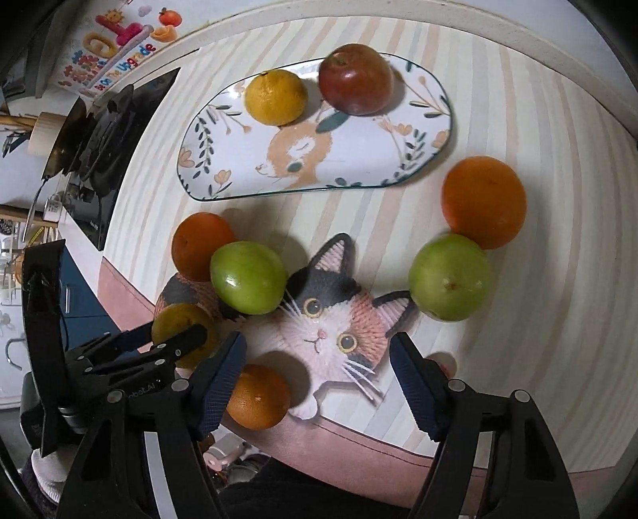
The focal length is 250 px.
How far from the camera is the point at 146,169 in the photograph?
0.300 m

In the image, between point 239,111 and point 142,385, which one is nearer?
point 142,385

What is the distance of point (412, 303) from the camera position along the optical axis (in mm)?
175

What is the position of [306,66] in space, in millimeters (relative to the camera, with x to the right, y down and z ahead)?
(-11, -214, 191)

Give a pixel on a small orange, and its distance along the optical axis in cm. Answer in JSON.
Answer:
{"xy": [257, 397], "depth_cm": 15.8}

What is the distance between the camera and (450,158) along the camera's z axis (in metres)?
0.169

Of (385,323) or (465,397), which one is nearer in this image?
(465,397)

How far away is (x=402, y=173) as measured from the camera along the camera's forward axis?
0.158 metres

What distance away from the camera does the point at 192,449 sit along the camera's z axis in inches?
1.66

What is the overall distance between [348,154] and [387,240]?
7.9 centimetres

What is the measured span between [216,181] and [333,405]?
0.241m

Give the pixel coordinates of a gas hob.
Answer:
(103, 147)

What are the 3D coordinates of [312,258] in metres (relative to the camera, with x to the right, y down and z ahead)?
(-0.004, -0.011, 0.202)

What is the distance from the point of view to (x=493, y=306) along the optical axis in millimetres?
153

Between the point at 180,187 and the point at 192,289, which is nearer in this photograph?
the point at 192,289

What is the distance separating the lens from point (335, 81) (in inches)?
5.80

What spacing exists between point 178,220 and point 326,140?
0.637 ft

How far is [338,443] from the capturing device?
18.3cm

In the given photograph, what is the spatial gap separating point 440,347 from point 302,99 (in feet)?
0.772
